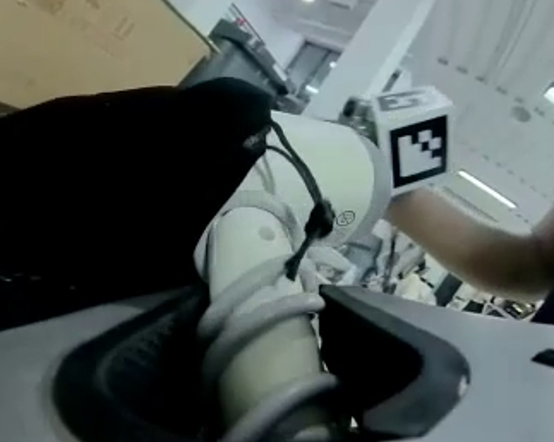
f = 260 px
How far is the point at 475,163 from where the picture was taken?
~337.4 centimetres
Please report the distance between the lens and the point at 470,122.
~275.2 centimetres
Depth of the point at 378,17 from the viewer?
~112.4 centimetres
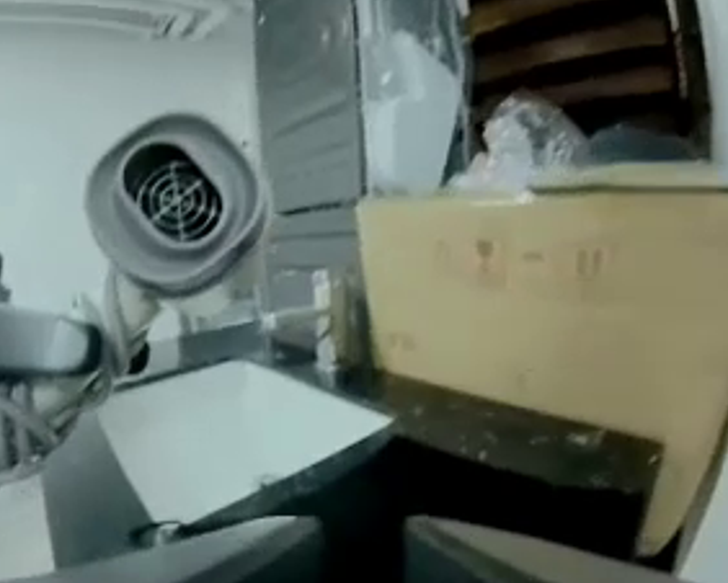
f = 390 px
How far is the point at 349,434 from where the picture was taken?
~47.3 centimetres
Please report the distance between the lens and the point at 202,414.
~61.1 centimetres
Depth of the point at 628,318 from the viewer?
~35.3 centimetres
